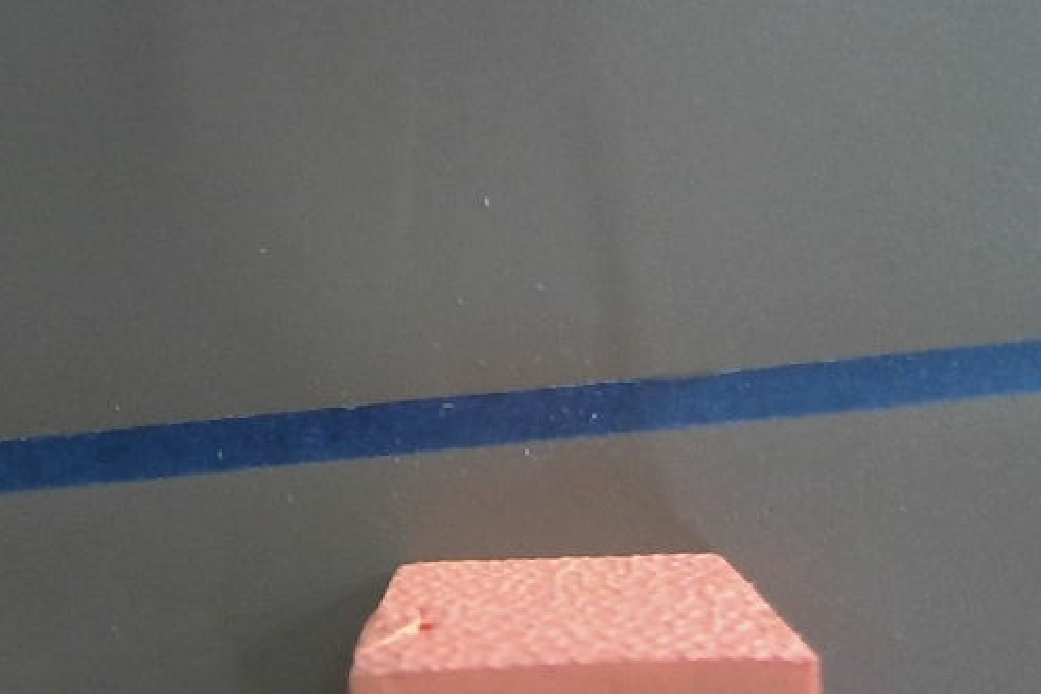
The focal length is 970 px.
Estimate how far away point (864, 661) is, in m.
0.177
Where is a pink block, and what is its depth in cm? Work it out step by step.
Position in the image: (634, 657)
Edge pixels: (356, 657), (816, 657)
Size in pixels = 816 - 356 = 460 px
Actual size ≈ 5.9 cm
Depth = focal length * actual size / size in pixels = 970 * 5.9 / 460 = 12.4 cm
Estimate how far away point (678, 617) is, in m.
0.139
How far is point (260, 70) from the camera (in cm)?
18.8
